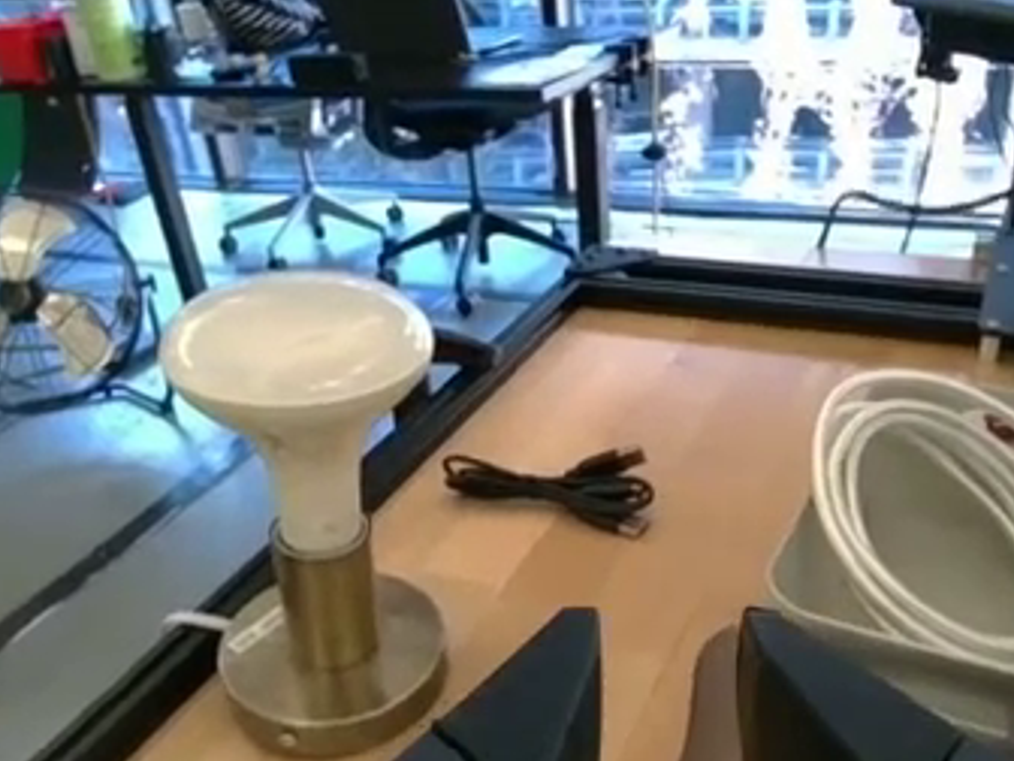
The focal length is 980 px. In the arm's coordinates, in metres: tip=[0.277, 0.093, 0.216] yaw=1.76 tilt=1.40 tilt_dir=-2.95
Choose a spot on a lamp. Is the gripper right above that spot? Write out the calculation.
Lamp: at (294, 348)
Going straight down, the gripper lands: below the image
Error right in the image ≈ -0.109 m
Error up in the image ≈ 0.230 m
Image right, in the arm's axes = (cos(yaw), sin(yaw)) = (cos(1.76), sin(1.76)) = (-0.188, 0.982)
Image up, in the arm's axes = (-sin(yaw), cos(yaw)) = (-0.982, -0.188)
Move = error right × image right + error up × image up = -0.109 × (-0.188, 0.982) + 0.230 × (-0.982, -0.188) = (-0.205, -0.150) m
Goal = tip + move = (0.277, 0.093) + (-0.205, -0.150) = (0.072, -0.057) m
Length of the move = √((-0.205)² + (-0.150)²) = 0.254 m
Lined up (within 0.02 m)? 0.254 ≥ 0.02, so no
